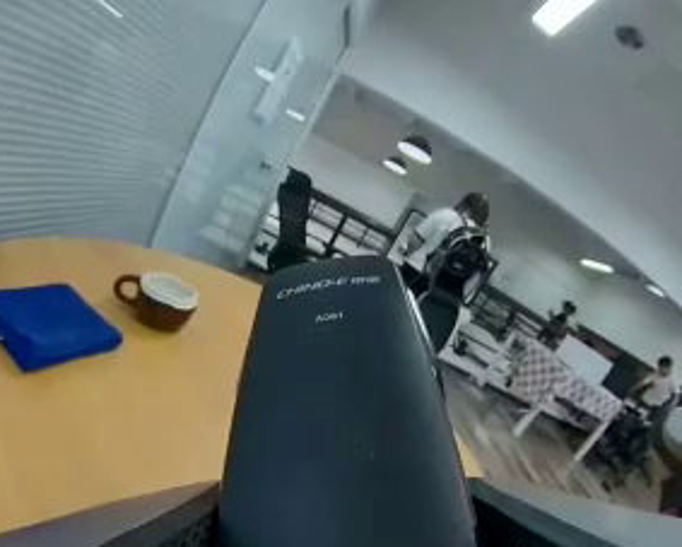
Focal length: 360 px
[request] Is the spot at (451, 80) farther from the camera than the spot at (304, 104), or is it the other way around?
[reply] spot at (451, 80)
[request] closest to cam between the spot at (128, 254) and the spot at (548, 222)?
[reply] spot at (128, 254)
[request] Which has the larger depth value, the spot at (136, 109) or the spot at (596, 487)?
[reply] spot at (596, 487)
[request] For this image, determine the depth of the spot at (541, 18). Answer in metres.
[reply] 2.14
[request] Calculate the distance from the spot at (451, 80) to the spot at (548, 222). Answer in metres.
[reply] 2.65
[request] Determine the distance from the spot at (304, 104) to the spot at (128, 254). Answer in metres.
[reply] 2.45
